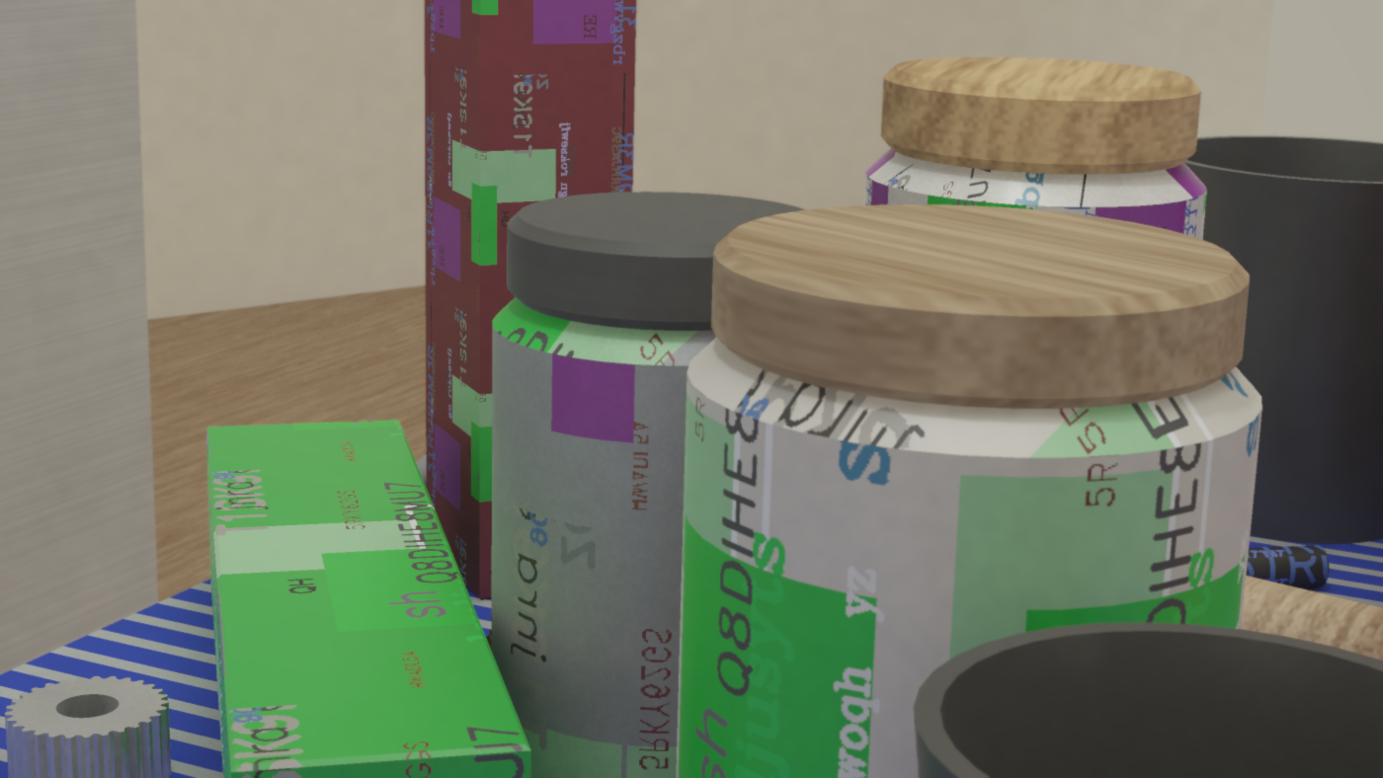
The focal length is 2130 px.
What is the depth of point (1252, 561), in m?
0.530
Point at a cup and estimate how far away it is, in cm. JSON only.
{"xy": [1307, 323], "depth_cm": 55.1}
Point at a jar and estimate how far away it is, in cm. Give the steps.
Location: (944, 464)
Endpoints: (683, 487), (1251, 503)
Size in pixels = √((1251 − 683)² + (503 − 487)²) = 568 px
Real size ≈ 8.1 cm
Distance = focal length × real size ÷ size in pixels = 2130 × 8.1 ÷ 568 = 30.4 cm
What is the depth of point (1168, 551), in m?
0.287
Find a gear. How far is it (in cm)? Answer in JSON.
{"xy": [89, 731], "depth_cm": 39.6}
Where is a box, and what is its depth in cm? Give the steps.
Location: (345, 614)
Endpoints: (212, 607), (469, 598)
Size in pixels = √((469 − 212)² + (607 − 598)²) = 257 px
Real size ≈ 4.7 cm
Distance = focal length × real size ÷ size in pixels = 2130 × 4.7 ÷ 257 = 39.0 cm
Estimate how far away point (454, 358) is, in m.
0.514
